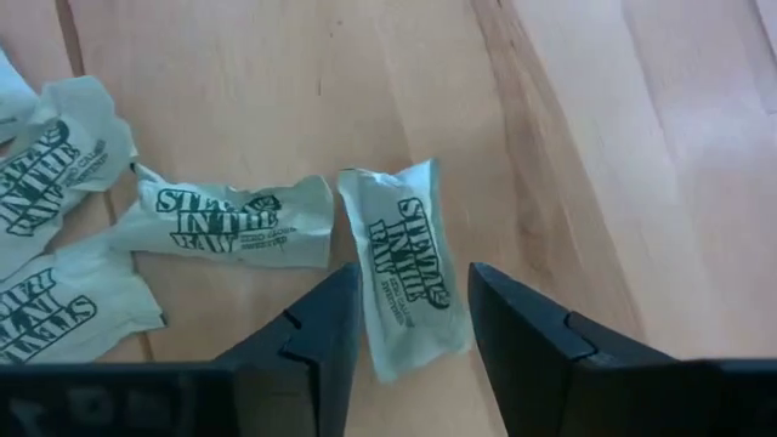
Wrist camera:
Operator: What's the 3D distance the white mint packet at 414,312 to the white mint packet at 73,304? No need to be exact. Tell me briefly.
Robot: Best guess: 4 in.
